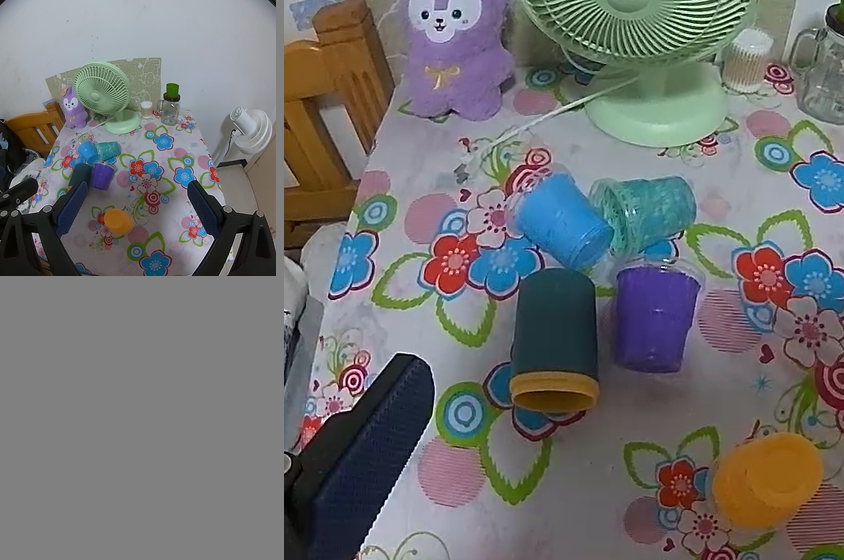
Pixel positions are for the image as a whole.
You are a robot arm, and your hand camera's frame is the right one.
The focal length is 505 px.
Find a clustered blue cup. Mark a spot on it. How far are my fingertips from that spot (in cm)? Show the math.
Where the fingertips would meet: pixel (638, 346), depth ~ 13.1 cm
Clustered blue cup: pixel (561, 218), depth ~ 43.3 cm
Forward = object depth - fingertip depth = 43.3 - 13.1 = 30.2 cm
Right of the fingertips ~ -6.7 cm
Down from the fingertips ~ -3.2 cm
Total distance = sqrt(forward**2 + right**2 + down**2) = sqrt(30.2**2 + (-6.7)**2 + (-3.2)**2) = 31.1 cm
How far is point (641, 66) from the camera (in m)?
0.479
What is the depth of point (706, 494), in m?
0.340
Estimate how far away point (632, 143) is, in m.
0.572
